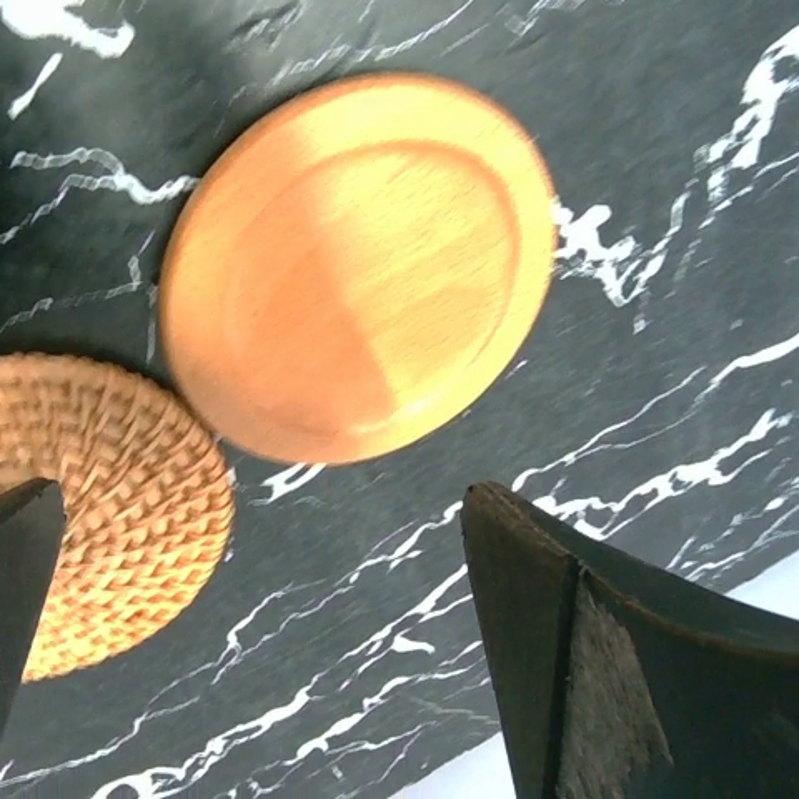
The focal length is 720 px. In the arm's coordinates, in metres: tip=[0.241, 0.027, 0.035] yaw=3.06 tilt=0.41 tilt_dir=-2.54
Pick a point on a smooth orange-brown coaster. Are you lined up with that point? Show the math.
Smooth orange-brown coaster: at (358, 258)
Where the gripper would land: (231, 438)
Offset right in the picture ≈ 0.029 m
Offset up in the picture ≈ 0.040 m
Picture right, in the arm's axes = (cos(yaw), sin(yaw)) = (cos(3.06), sin(3.06)) = (-0.997, 0.082)
Picture up, in the arm's axes = (-sin(yaw), cos(yaw)) = (-0.082, -0.997)
Move = offset right × picture right + offset up × picture up = 0.029 × (-0.997, 0.082) + 0.040 × (-0.082, -0.997) = (-0.032, -0.038) m
Goal = tip + move = (0.241, 0.027) + (-0.032, -0.038) = (0.209, -0.011) m
Length of the move = √((-0.032)² + (-0.038)²) = 0.050 m
Lined up (within 0.02 m)? 0.050 ≥ 0.02, so no
